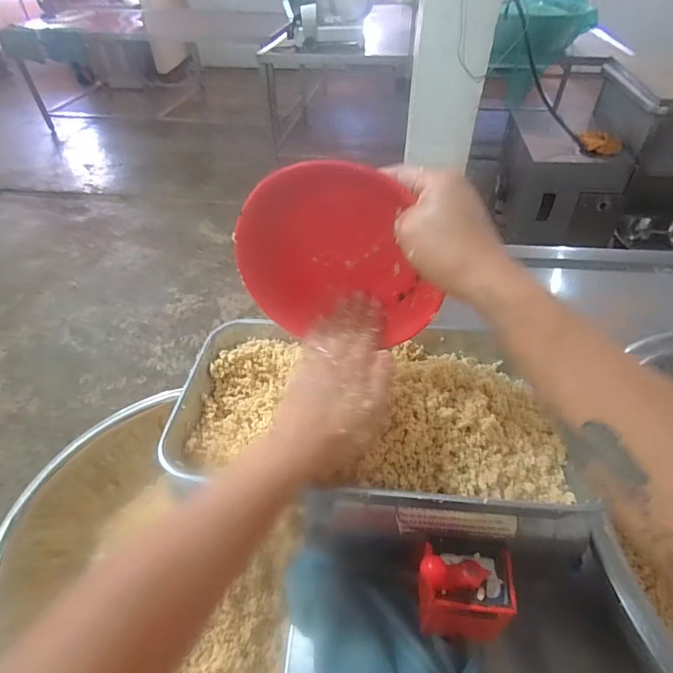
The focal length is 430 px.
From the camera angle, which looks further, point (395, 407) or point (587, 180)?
point (587, 180)

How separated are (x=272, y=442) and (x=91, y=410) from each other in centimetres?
174.1

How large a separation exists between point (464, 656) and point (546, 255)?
1099mm

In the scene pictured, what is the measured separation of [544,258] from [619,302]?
10.46 inches

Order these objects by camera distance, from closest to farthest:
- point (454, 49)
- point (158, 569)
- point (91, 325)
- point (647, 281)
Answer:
point (158, 569)
point (647, 281)
point (454, 49)
point (91, 325)

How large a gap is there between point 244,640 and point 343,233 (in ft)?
2.168

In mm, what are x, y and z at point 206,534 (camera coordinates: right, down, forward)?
(-81, 123, 267)

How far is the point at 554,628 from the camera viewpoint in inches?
23.71

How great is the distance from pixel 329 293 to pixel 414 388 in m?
0.123

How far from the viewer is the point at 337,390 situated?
0.342m

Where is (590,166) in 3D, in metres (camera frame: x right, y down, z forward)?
(1.088, -0.728, 1.844)

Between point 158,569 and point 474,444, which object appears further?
point 474,444

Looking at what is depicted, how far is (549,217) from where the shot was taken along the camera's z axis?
199.7 cm

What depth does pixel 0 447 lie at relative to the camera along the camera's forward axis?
1665 millimetres

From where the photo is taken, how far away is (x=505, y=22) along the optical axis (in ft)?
6.326

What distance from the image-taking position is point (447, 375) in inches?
16.69

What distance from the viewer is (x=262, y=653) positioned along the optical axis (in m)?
0.690

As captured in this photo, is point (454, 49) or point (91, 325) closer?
point (454, 49)

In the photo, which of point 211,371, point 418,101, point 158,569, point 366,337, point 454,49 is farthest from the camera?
point 418,101

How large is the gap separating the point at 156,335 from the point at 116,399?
35.4 centimetres

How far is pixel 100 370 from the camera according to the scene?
6.169 ft

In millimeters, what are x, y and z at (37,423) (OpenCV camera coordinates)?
(-1154, 336, 1659)

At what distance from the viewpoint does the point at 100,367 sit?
6.175 ft
